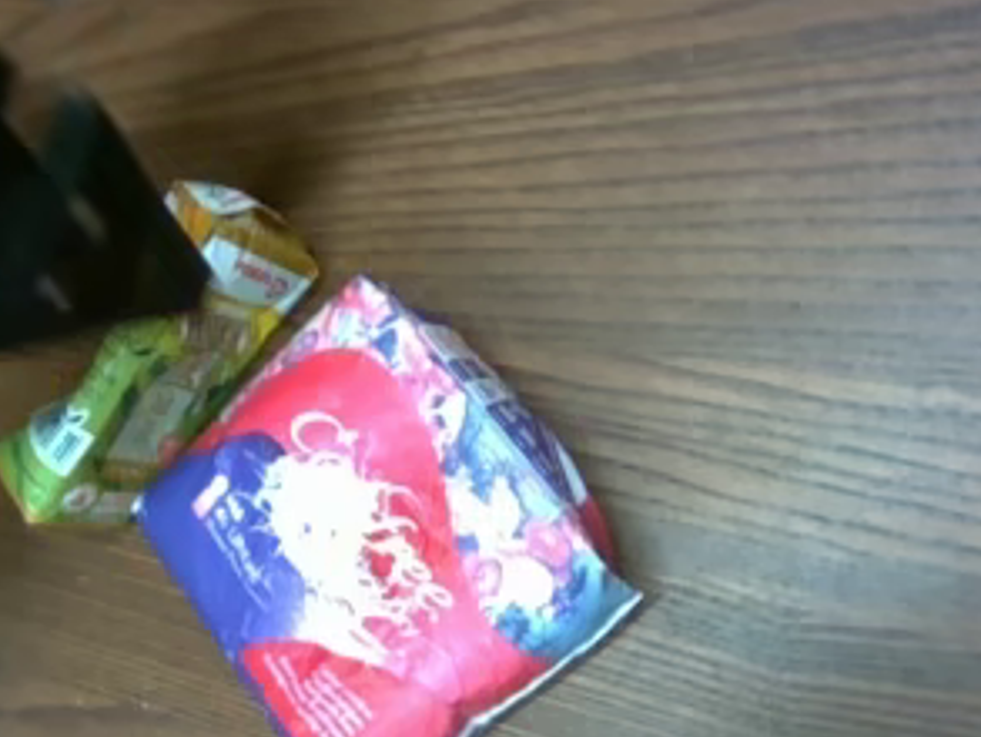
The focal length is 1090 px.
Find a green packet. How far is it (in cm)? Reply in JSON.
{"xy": [98, 440], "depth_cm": 38.7}
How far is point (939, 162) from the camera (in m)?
0.325
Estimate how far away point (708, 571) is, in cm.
34.7
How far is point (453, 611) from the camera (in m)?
0.322
